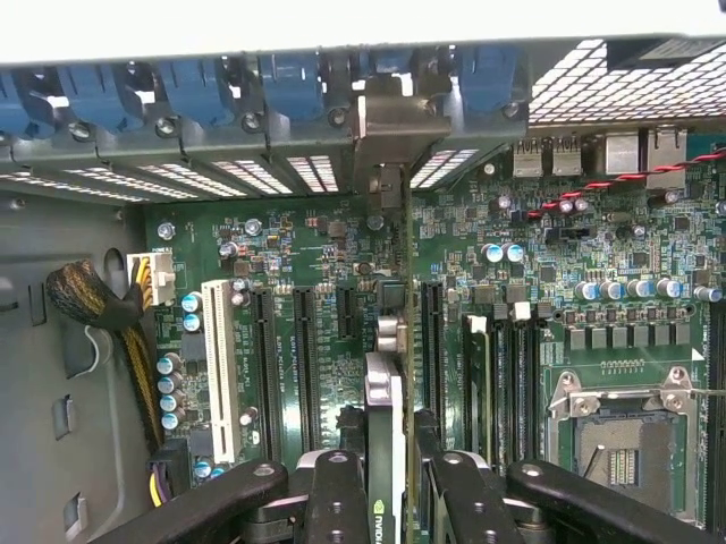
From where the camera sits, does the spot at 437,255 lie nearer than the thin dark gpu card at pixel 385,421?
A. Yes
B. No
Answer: B.
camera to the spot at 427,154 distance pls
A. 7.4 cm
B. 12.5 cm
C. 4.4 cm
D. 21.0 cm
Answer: B.
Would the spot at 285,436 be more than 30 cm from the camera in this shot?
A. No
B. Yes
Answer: A.
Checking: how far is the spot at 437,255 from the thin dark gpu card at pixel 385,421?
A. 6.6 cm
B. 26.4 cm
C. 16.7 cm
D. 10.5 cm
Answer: D.
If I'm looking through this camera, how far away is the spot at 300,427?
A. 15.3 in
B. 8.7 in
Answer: B.
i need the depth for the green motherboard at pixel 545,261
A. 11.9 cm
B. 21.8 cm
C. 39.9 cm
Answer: B.
